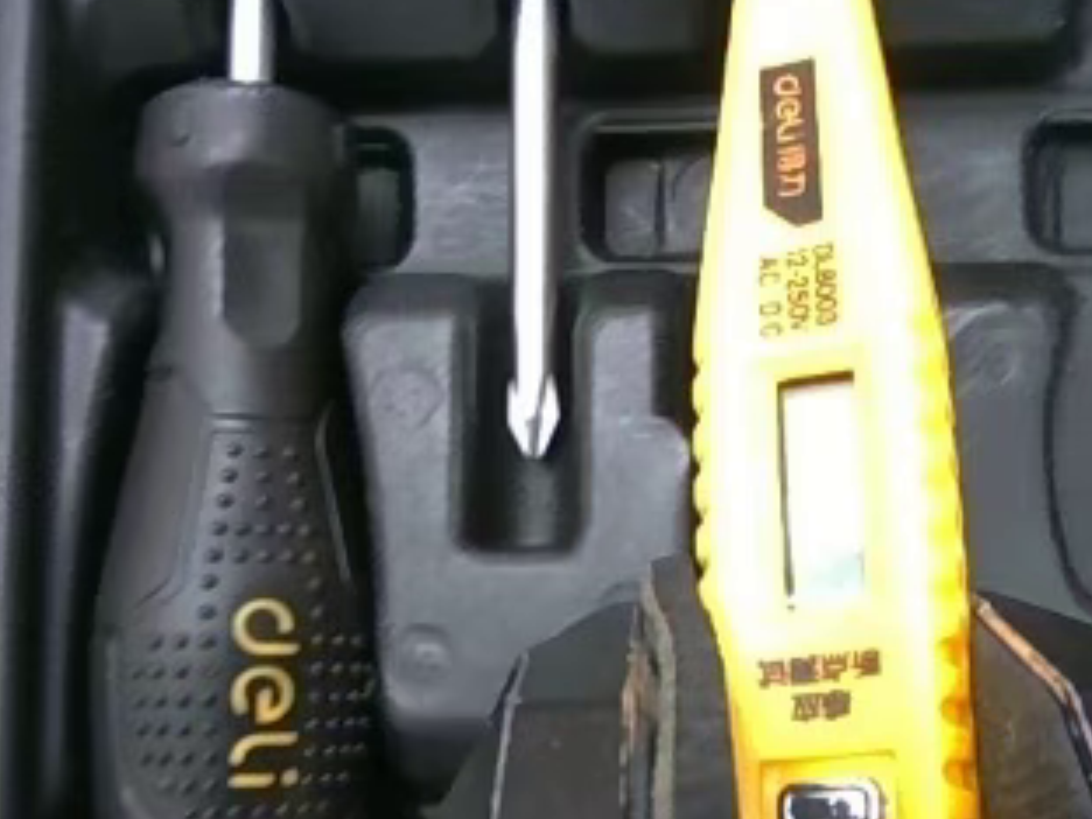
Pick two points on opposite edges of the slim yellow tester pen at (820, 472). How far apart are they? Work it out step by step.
Actual size ~ 2.0 cm
Edge pixels: (689, 483), (958, 462)
Size in pixels = sqrt((958 - 689)**2 + (483 - 462)**2) = 270 px
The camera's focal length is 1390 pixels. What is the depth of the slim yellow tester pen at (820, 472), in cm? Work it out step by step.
Distance from the camera = focal length * actual size / size in pixels = 1390 * 2.0 / 270 = 10.3 cm
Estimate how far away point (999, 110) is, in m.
0.138
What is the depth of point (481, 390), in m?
0.133
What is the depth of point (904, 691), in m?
0.091
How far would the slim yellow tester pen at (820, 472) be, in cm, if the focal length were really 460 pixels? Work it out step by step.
Distance from the camera = focal length * actual size / size in pixels = 460 * 2.0 / 270 = 3.4 cm
